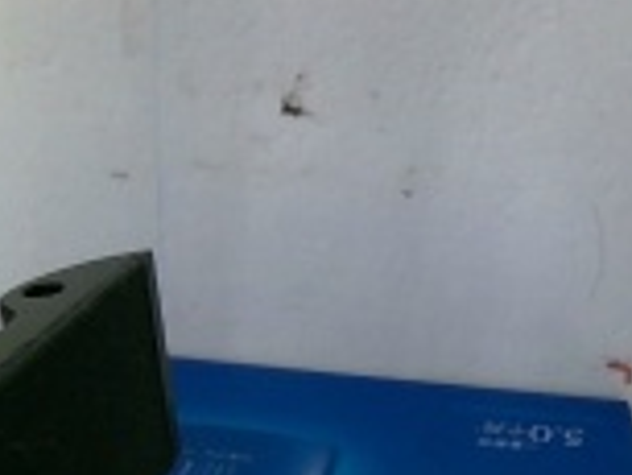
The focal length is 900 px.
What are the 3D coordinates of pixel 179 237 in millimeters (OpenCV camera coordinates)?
(-41, 0, 297)

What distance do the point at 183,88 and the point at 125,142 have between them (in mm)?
25

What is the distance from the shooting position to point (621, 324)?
0.282 metres

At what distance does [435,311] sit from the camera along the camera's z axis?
291 mm

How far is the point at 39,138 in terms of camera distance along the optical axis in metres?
0.294

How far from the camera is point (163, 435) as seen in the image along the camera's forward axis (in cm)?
9.9

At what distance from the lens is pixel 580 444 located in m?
0.259

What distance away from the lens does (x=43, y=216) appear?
0.990ft

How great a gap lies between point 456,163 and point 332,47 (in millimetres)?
50

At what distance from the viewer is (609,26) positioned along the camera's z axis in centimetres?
25.5

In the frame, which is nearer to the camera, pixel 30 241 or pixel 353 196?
pixel 353 196

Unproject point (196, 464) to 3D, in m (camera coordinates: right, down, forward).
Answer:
(-0.030, 0.060, 0.249)

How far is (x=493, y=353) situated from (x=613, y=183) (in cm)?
6.9

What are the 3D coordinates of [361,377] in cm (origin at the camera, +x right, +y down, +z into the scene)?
(1.6, 4.6, 29.8)

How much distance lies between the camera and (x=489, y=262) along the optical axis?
283 millimetres

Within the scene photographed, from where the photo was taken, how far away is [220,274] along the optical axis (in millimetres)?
299

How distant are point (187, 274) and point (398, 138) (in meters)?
0.081

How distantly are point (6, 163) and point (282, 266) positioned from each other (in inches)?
3.44
